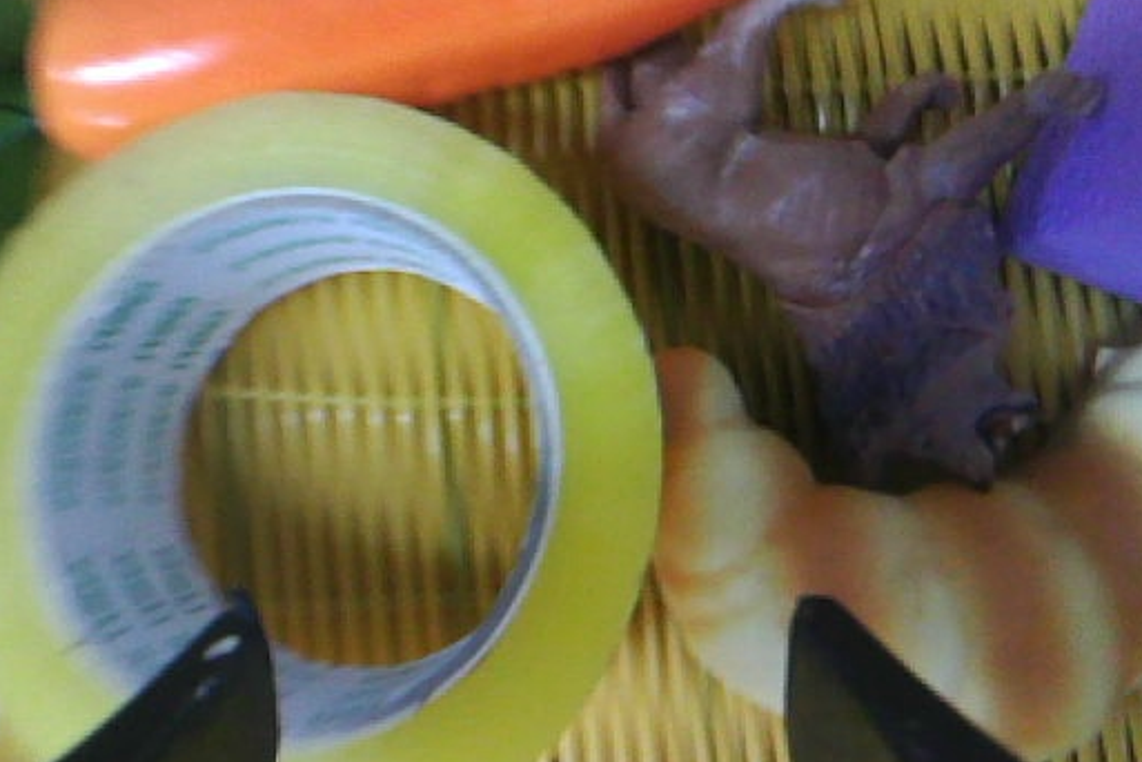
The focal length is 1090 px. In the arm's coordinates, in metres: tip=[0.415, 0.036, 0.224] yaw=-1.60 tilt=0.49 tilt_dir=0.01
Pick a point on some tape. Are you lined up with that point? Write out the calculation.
Tape: pixel (83, 348)
Where the gripper would land: (531, 641)
Offset right in the picture ≈ -0.071 m
Offset up in the picture ≈ 0.047 m
Picture right, in the arm's axes = (cos(yaw), sin(yaw)) = (cos(-1.60), sin(-1.60)) = (-0.029, -1.000)
Picture up, in the arm's axes = (-sin(yaw), cos(yaw)) = (1.000, -0.029)
Move = offset right · picture right + offset up · picture up = -0.071 · (-0.029, -1.000) + 0.047 · (1.000, -0.029) = (0.049, 0.070) m
New position = tip + move = (0.415, 0.036) + (0.049, 0.070) = (0.464, 0.106) m
Length of the move = √(0.049² + 0.070²) = 0.085 m
Lined up (within 0.02 m)? 0.085 ≥ 0.02, so no
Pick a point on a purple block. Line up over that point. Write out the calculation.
Purple block: pixel (1118, 197)
Where the gripper would land: (531, 641)
Offset right in the picture ≈ 0.098 m
Offset up in the picture ≈ 0.068 m
Picture right, in the arm's axes = (cos(yaw), sin(yaw)) = (cos(-1.60), sin(-1.60)) = (-0.029, -1.000)
Picture up, in the arm's axes = (-sin(yaw), cos(yaw)) = (1.000, -0.029)
Move = offset right · picture right + offset up · picture up = 0.098 · (-0.029, -1.000) + 0.068 · (1.000, -0.029) = (0.065, -0.100) m
New position = tip + move = (0.415, 0.036) + (0.065, -0.100) = (0.480, -0.064) m
Length of the move = √(0.065² + (-0.100)²) = 0.119 m
Already lined up (within 0.02 m)? 0.119 ≥ 0.02, so no
